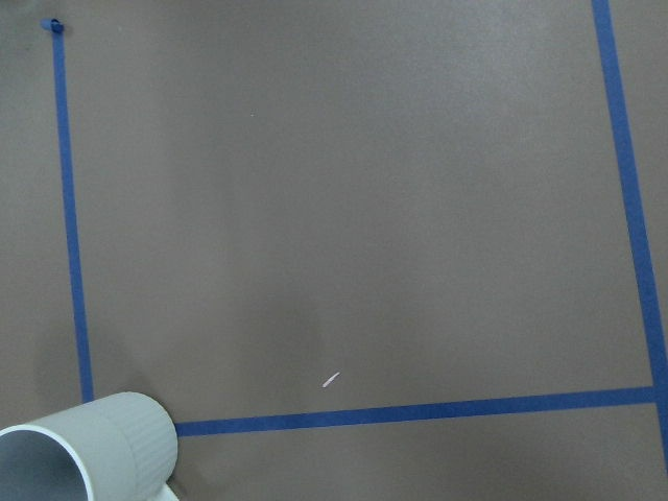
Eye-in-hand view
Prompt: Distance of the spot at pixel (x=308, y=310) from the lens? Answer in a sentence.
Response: The depth of the spot at pixel (x=308, y=310) is 33.5 centimeters.

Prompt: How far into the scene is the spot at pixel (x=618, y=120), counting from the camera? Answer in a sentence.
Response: From the lens, the spot at pixel (x=618, y=120) is about 30.3 centimeters away.

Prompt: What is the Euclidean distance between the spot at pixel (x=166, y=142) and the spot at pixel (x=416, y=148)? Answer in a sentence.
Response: The spot at pixel (x=166, y=142) and the spot at pixel (x=416, y=148) sit about 18.6 centimeters from each other.

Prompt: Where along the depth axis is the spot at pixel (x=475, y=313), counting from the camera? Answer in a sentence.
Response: The spot at pixel (x=475, y=313) is at a depth of 31.3 centimeters.

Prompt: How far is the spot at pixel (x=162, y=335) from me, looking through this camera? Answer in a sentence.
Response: The spot at pixel (x=162, y=335) is at a depth of 35.4 centimeters.

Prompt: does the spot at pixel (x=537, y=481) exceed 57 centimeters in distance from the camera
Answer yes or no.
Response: No.

